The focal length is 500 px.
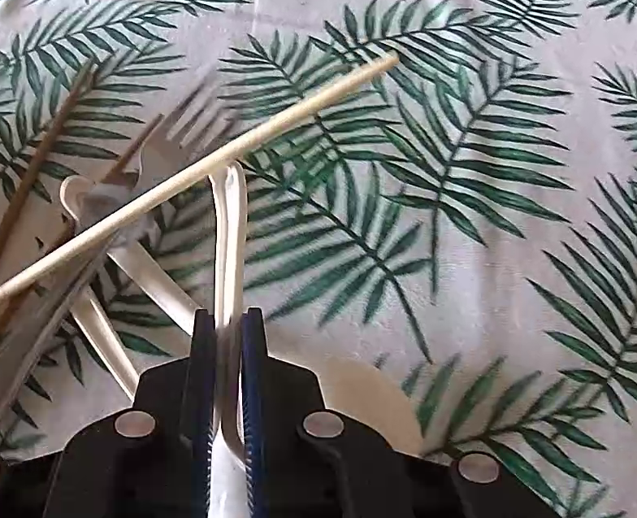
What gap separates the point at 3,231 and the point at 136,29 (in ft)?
0.476

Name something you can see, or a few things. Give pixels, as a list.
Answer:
- scattered chopsticks (181, 184)

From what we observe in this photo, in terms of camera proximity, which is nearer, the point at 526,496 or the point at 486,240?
the point at 526,496

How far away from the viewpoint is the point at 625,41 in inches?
10.15

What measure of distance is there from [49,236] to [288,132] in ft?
0.378

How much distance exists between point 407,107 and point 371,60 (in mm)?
36

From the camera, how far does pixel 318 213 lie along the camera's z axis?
19.9 cm

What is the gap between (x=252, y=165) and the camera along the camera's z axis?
0.209 metres

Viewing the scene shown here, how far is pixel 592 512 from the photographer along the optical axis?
0.469 feet

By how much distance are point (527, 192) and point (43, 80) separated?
10.21 inches

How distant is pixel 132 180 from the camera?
20.3cm

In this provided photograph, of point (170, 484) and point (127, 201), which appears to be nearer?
point (170, 484)

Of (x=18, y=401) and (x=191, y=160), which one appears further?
(x=191, y=160)

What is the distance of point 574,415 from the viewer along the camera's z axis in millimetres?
160

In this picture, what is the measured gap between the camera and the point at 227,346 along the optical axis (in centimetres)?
11.6

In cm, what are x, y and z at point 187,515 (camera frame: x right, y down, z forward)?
(-1.8, 4.0, 6.8)

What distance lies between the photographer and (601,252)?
0.190 m

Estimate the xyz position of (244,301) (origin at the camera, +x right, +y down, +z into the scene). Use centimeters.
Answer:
(-2.7, 1.6, 18.1)
